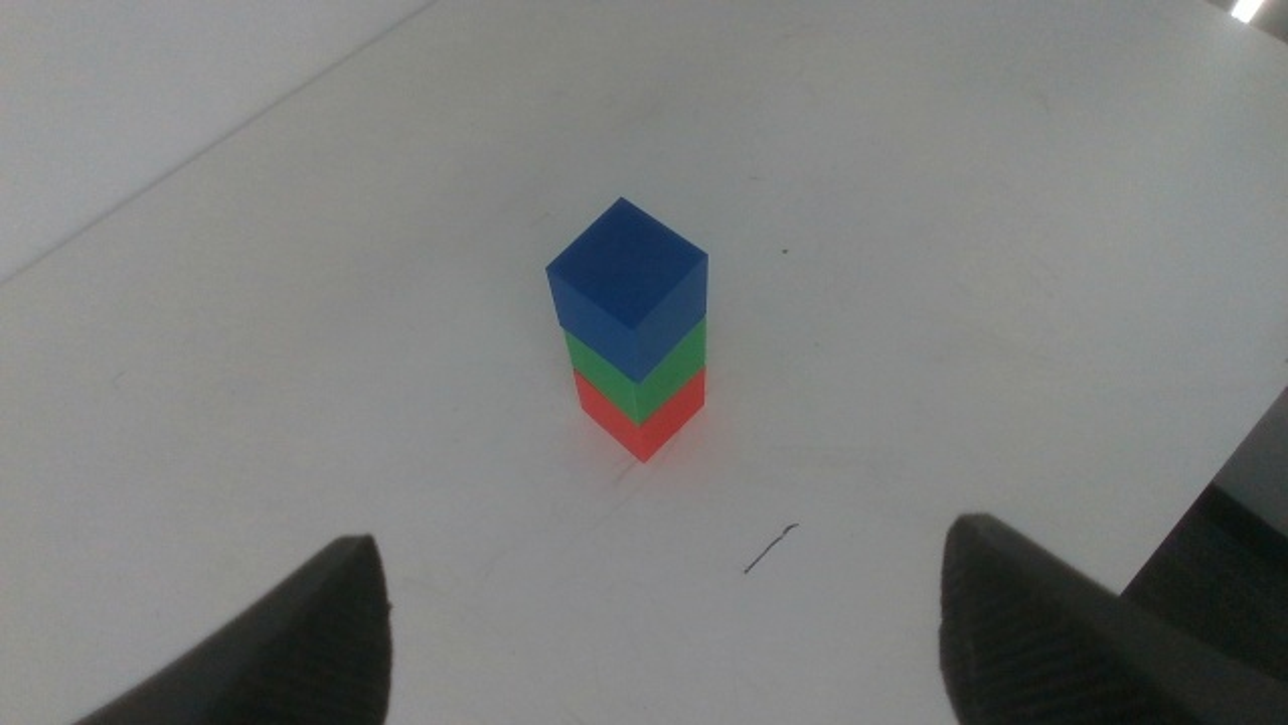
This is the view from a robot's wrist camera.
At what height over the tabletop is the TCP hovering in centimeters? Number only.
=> 34.4
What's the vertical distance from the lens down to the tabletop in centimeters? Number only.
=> 46.2
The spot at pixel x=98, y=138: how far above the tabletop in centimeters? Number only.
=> 7.3
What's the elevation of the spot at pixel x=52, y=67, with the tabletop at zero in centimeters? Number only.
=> 12.8
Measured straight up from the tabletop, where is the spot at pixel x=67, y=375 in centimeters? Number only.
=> 0.0
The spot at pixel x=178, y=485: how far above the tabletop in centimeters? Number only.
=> 0.0
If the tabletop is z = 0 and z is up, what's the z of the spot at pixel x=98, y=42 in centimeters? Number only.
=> 12.7
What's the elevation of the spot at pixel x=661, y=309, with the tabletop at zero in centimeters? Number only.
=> 14.4
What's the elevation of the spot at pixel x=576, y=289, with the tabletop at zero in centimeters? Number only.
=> 15.2
